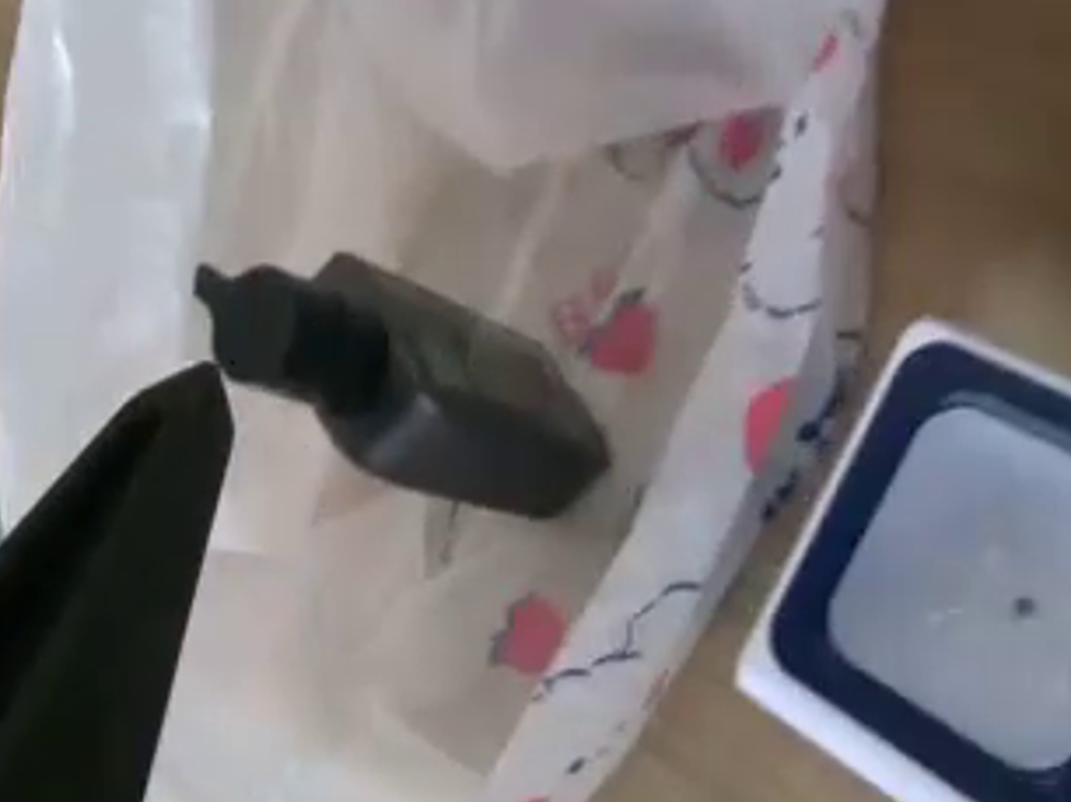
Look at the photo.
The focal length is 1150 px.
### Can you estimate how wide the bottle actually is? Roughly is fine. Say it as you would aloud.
fifty-six millimetres

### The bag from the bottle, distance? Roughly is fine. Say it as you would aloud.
seventy-five millimetres

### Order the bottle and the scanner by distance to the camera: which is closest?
the scanner

